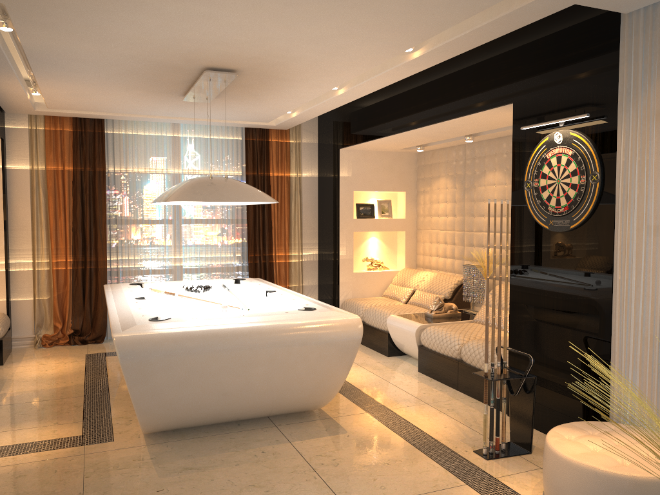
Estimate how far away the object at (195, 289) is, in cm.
554.4
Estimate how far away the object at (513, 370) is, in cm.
365.4
